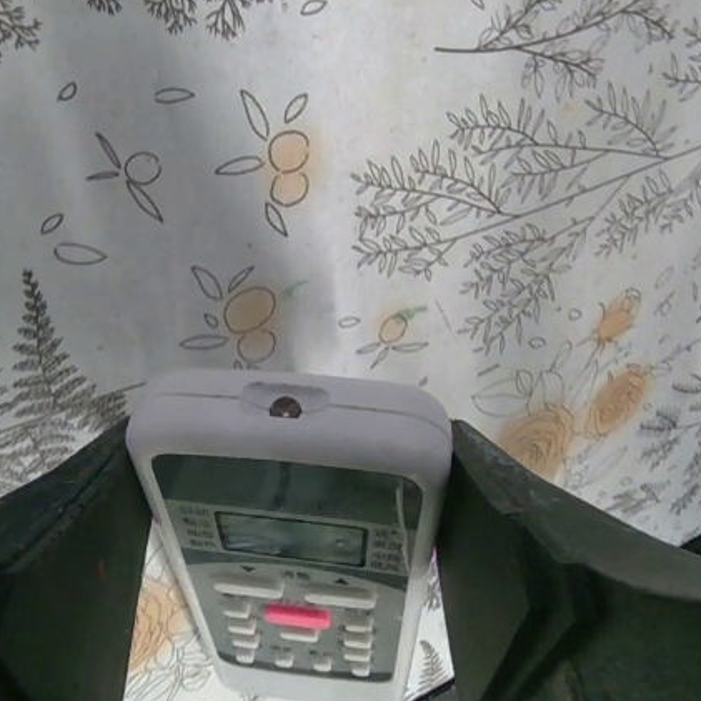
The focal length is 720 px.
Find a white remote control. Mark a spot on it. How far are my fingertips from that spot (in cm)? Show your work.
Where the fingertips would meet: at (302, 434), depth ≈ 14.9 cm
White remote control: at (292, 465), depth ≈ 11.2 cm
Forward = object depth − fingertip depth = 11.2 − 14.9 = -3.7 cm
Right of the fingertips ≈ -0.1 cm
Down from the fingertips ≈ 0.0 cm
Straight-line distance = √(forward² + right² + down²) = √((-3.7)² + (-0.1)² + 0.0²) = 3.7 cm
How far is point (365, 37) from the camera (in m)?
0.15
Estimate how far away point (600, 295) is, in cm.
22.5
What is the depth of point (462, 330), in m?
0.20
